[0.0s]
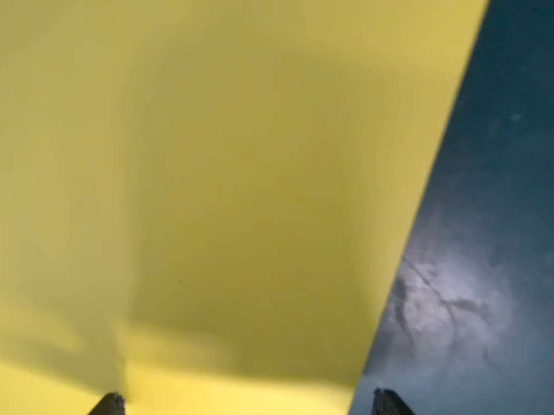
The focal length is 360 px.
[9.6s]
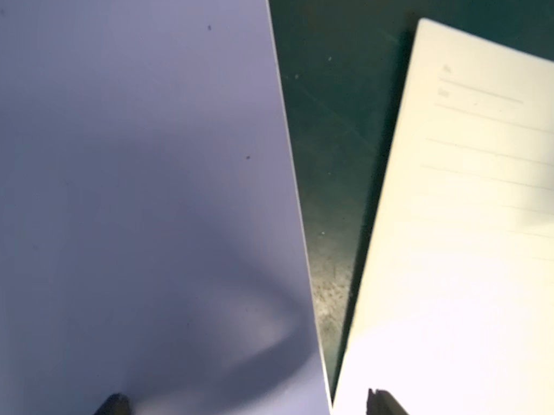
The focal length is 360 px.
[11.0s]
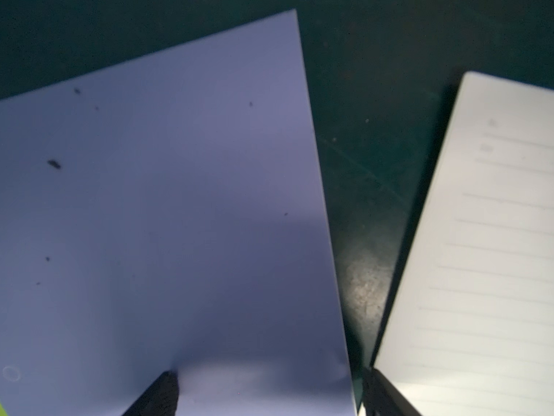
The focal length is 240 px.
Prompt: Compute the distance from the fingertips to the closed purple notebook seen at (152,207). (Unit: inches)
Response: about 2.8 inches

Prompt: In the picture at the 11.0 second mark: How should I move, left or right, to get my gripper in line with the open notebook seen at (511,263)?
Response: right

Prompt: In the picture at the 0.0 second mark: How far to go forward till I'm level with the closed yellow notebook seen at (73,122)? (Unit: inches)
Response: about 0.8 inches

